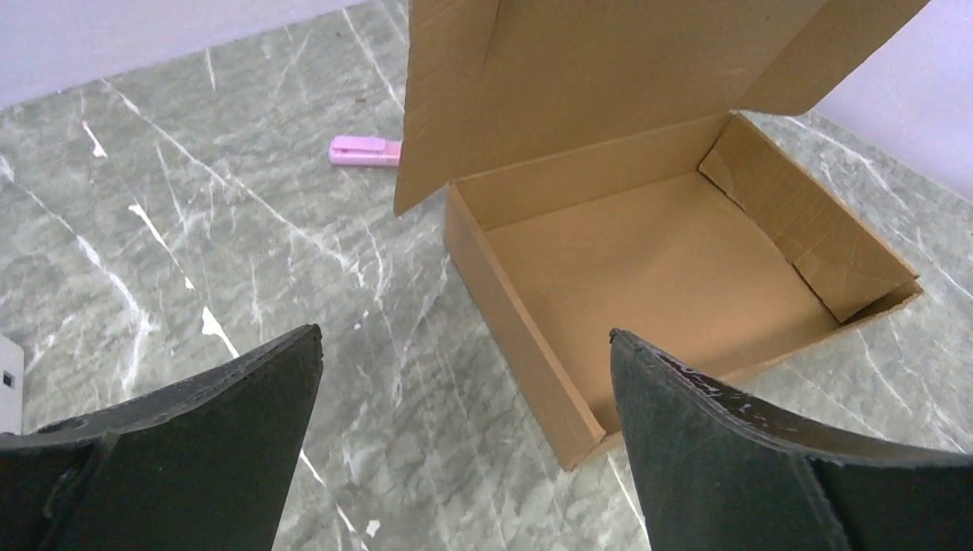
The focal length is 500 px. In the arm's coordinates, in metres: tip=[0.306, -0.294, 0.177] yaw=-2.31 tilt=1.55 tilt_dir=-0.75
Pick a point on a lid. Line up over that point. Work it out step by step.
Lid: at (598, 80)
Spot straight below the gripper: (440, 484)
Offset right in the picture: about 0.074 m
Offset up in the picture: about 0.192 m
Picture right, in the arm's axes = (cos(yaw), sin(yaw)) = (cos(-2.31), sin(-2.31)) = (-0.674, -0.739)
Picture up, in the arm's axes = (-sin(yaw), cos(yaw)) = (0.739, -0.674)
Move = offset right * picture right + offset up * picture up = 0.074 * (-0.674, -0.739) + 0.192 * (0.739, -0.674) = (0.092, -0.184) m
New position = tip + move = (0.306, -0.294) + (0.092, -0.184) = (0.398, -0.478) m
Distance to move = sqrt(0.092^2 + (-0.184)^2) = 0.206 m
Lined up before moving (within 0.02 m)? 0.206 >= 0.02, so no
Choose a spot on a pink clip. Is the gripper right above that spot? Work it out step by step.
Pink clip: at (366, 150)
Spot straight below the gripper: (440, 484)
Offset right in the picture: about -0.075 m
Offset up in the picture: about 0.246 m
Picture right, in the arm's axes = (cos(yaw), sin(yaw)) = (cos(-2.31), sin(-2.31)) = (-0.674, -0.739)
Picture up, in the arm's axes = (-sin(yaw), cos(yaw)) = (0.739, -0.674)
Move = offset right * picture right + offset up * picture up = -0.075 * (-0.674, -0.739) + 0.246 * (0.739, -0.674) = (0.232, -0.110) m
New position = tip + move = (0.306, -0.294) + (0.232, -0.110) = (0.538, -0.404) m
Distance to move = sqrt(0.232^2 + (-0.110)^2) = 0.257 m
Lined up (within 0.02 m)? 0.257 >= 0.02, so no
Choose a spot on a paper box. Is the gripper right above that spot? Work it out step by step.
Paper box: at (643, 254)
Spot straight below the gripper: (440, 484)
Offset right in the picture: about 0.146 m
Offset up in the picture: about 0.174 m
Picture right, in the arm's axes = (cos(yaw), sin(yaw)) = (cos(-2.31), sin(-2.31)) = (-0.674, -0.739)
Picture up, in the arm's axes = (-sin(yaw), cos(yaw)) = (0.739, -0.674)
Move = offset right * picture right + offset up * picture up = 0.146 * (-0.674, -0.739) + 0.174 * (0.739, -0.674) = (0.030, -0.225) m
New position = tip + move = (0.306, -0.294) + (0.030, -0.225) = (0.336, -0.519) m
Distance to move = sqrt(0.030^2 + (-0.225)^2) = 0.227 m
Lined up (within 0.02 m)? 0.227 >= 0.02, so no
